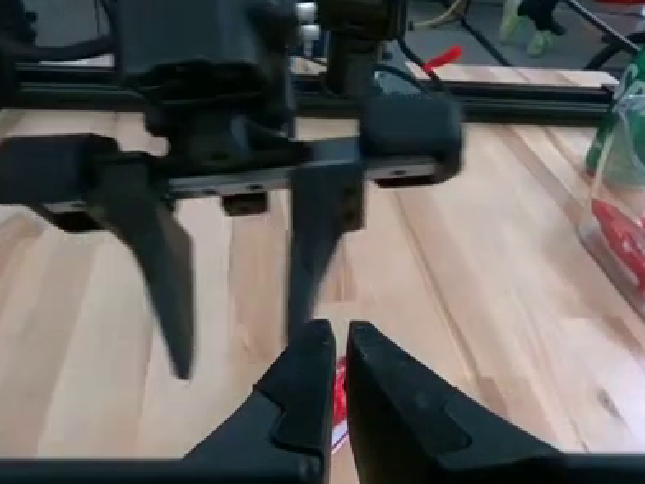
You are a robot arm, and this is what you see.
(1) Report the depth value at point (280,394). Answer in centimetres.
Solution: 7.4 centimetres.
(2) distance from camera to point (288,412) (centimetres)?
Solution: 6.8 centimetres.
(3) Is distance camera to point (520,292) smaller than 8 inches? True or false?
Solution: False.
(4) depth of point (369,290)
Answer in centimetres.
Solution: 36.4 centimetres.
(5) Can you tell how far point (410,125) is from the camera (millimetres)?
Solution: 202 millimetres.
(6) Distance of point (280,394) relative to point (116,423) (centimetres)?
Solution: 22.4 centimetres.
